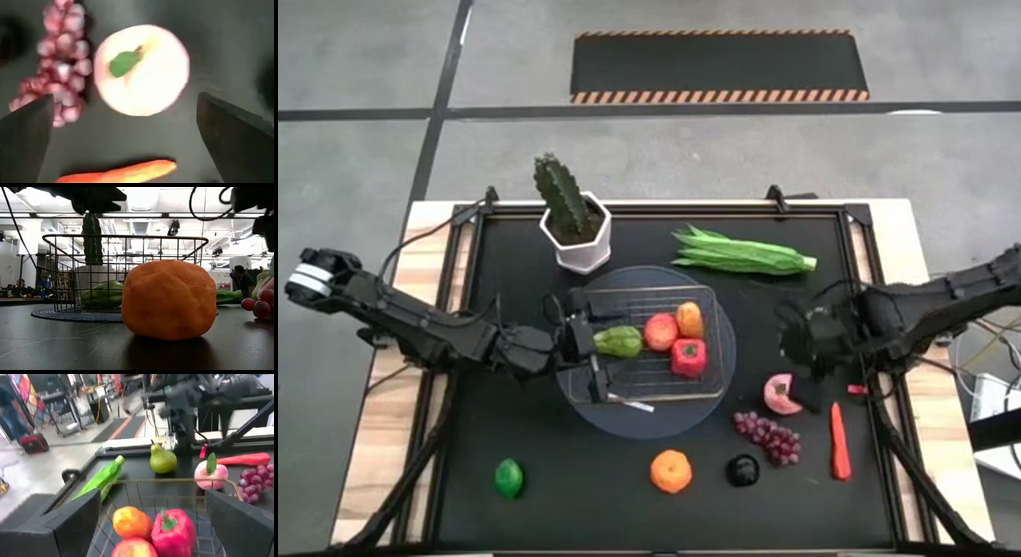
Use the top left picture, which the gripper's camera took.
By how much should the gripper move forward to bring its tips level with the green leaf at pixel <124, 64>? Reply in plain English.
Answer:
2.0 in or so.
